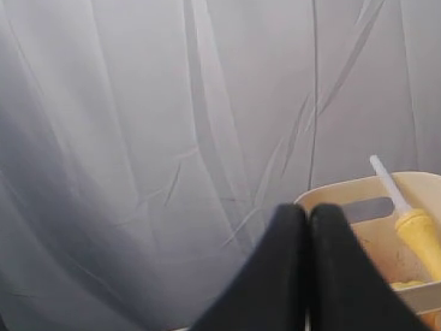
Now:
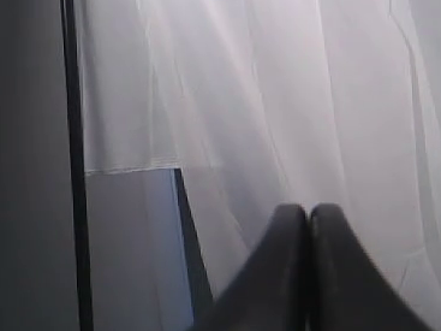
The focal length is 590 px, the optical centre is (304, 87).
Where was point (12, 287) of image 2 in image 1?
out of view
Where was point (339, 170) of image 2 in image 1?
[102, 71]
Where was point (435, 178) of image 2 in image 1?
[207, 77]
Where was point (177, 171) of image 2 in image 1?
out of view
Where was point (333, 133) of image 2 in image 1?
[93, 30]
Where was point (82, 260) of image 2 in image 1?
out of view
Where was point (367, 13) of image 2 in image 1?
out of view
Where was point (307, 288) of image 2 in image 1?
on the gripper
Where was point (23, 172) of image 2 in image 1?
out of view
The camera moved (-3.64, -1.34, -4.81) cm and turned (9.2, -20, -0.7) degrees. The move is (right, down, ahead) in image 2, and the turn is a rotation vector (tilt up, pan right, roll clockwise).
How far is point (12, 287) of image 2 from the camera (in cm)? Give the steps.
Same point in image 1: out of view, so can't triangulate
Depth ≈ 95.8 cm
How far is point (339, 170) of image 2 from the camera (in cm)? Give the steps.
Same point in image 1: (102, 71)
Lens distortion: small
Corrected for the turn = (102, 71) rotated by (-9.2, 20, 0.7) degrees = (315, 164)
Parallax in x = 315 − 339 = -24 px
Pixels from centre = 315 − 304 = 11 px
Depth = (focal length × move right − pixels from centre × move ahead) ÷ parallax = (590 × (-3.64) − 11 × (-4.81)) ÷ (-24) = (-2147.6 − (-52.91)) ÷ (-24) = -2094.69 ÷ (-24) = 87.3 cm
